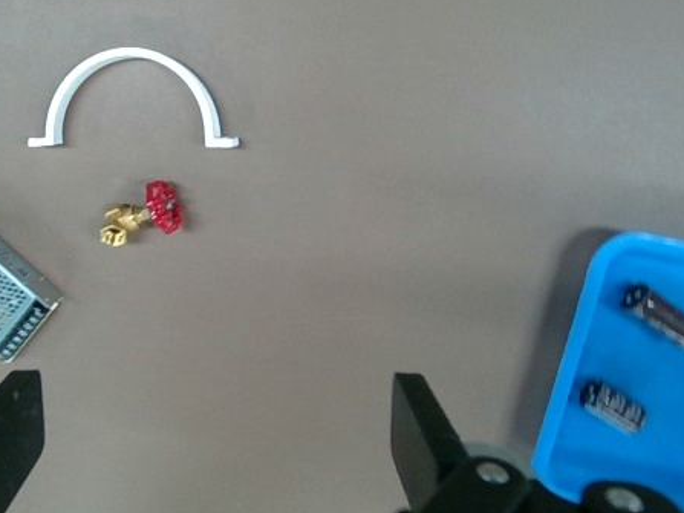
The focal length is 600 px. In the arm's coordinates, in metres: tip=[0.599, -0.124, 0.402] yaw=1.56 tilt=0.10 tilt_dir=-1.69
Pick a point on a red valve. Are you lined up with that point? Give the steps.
Red valve: at (166, 209)
Where the gripper would land: (285, 212)
Offset right in the picture ≈ -0.108 m
Offset up in the picture ≈ 0.008 m
Picture right, in the arm's axes = (cos(yaw), sin(yaw)) = (cos(1.56), sin(1.56)) = (0.011, 1.000)
Picture up, in the arm's axes = (-sin(yaw), cos(yaw)) = (-1.000, 0.011)
Move = offset right · picture right + offset up · picture up = -0.108 · (0.011, 1.000) + 0.008 · (-1.000, 0.011) = (-0.009, -0.108) m
Goal = tip + move = (0.599, -0.124) + (-0.009, -0.108) = (0.590, -0.232) m
Length of the move = √((-0.009)² + (-0.108)²) = 0.108 m
Lined up (within 0.02 m)? 0.108 ≥ 0.02, so no
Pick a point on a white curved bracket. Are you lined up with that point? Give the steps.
White curved bracket: at (94, 63)
Where the gripper would land: (285, 212)
Offset right in the picture ≈ -0.176 m
Offset up in the picture ≈ 0.143 m
Picture right, in the arm's axes = (cos(yaw), sin(yaw)) = (cos(1.56), sin(1.56)) = (0.011, 1.000)
Picture up, in the arm's axes = (-sin(yaw), cos(yaw)) = (-1.000, 0.011)
Move = offset right · picture right + offset up · picture up = -0.176 · (0.011, 1.000) + 0.143 · (-1.000, 0.011) = (-0.145, -0.174) m
Goal = tip + move = (0.599, -0.124) + (-0.145, -0.174) = (0.454, -0.298) m
Length of the move = √((-0.145)² + (-0.174)²) = 0.226 m
Lined up (within 0.02 m)? 0.226 ≥ 0.02, so no
